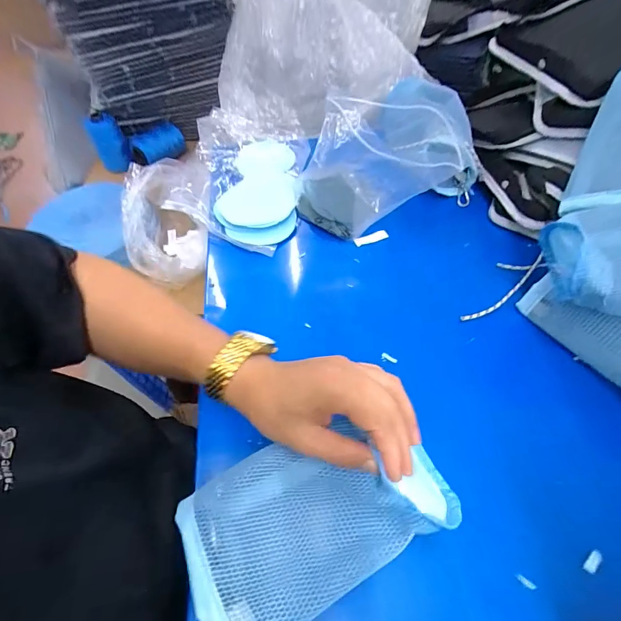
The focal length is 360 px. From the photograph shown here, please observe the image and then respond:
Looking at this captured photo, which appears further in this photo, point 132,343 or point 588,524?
point 588,524

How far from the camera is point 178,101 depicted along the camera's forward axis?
2.612 ft

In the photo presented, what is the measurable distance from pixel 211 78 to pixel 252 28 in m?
0.159

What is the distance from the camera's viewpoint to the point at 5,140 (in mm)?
2135

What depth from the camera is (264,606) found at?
0.263 metres

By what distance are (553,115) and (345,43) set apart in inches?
13.56

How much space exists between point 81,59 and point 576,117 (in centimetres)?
85.8

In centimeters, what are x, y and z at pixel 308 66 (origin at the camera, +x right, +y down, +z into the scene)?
(-0.4, -44.0, 64.8)

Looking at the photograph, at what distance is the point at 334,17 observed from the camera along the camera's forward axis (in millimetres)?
595

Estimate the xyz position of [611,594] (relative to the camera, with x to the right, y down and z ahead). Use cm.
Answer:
(26.9, 25.3, 32.0)

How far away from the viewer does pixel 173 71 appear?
0.739 metres

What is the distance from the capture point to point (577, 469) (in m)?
0.404

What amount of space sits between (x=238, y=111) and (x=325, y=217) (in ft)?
1.067

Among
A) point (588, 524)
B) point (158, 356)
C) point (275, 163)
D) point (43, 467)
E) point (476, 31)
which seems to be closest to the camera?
point (43, 467)

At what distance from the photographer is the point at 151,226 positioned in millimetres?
662

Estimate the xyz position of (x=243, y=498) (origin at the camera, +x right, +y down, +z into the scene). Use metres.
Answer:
(-0.056, 0.156, 0.298)

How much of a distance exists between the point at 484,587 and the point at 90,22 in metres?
1.018

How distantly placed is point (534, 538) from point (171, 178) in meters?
0.743

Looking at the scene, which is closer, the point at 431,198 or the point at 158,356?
the point at 158,356

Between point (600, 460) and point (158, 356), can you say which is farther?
point (600, 460)

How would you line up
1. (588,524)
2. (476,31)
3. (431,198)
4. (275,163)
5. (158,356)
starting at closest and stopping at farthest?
(158,356), (588,524), (431,198), (275,163), (476,31)

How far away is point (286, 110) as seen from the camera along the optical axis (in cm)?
71.0

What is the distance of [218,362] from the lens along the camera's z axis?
0.958ft
